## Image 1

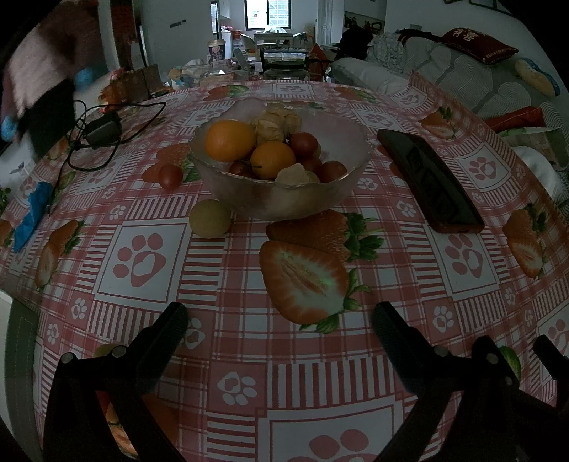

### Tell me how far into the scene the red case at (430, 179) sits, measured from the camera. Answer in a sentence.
The depth at the red case at (430, 179) is 16.8 cm.

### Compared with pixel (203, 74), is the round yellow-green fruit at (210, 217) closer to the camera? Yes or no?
yes

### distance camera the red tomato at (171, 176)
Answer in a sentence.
The distance from the camera to the red tomato at (171, 176) is 15.8 cm.

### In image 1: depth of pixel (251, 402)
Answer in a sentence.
The distance between the lens and pixel (251, 402) is 8.3 cm.

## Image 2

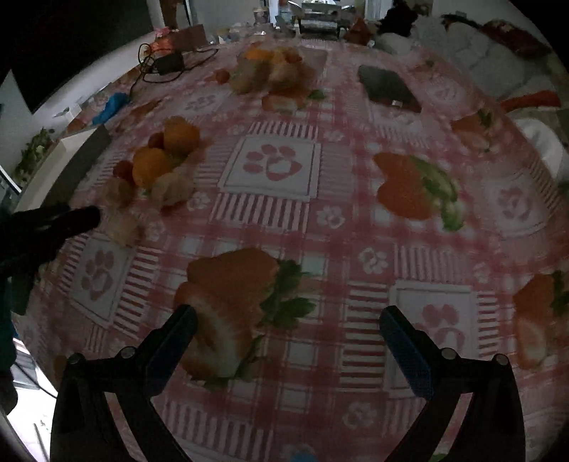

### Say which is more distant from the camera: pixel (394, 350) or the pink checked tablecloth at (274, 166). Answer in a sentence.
Measured from the camera, the farther of pixel (394, 350) and the pink checked tablecloth at (274, 166) is the pink checked tablecloth at (274, 166).

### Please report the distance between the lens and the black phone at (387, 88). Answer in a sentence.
Measured from the camera, the black phone at (387, 88) is 22.9 cm away.

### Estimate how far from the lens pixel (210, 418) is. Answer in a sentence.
The depth at pixel (210, 418) is 8.6 cm.

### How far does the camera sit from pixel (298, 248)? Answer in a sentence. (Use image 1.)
The depth at pixel (298, 248) is 13.4 cm.

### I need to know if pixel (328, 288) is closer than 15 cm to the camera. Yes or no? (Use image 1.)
yes

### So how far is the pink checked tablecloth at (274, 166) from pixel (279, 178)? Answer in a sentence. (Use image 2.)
Measured in 3D, the distance from the pink checked tablecloth at (274, 166) to pixel (279, 178) is 1.4 cm.

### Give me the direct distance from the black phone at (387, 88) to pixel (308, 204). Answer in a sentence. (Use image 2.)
The Euclidean distance from the black phone at (387, 88) to pixel (308, 204) measures 24.3 cm.

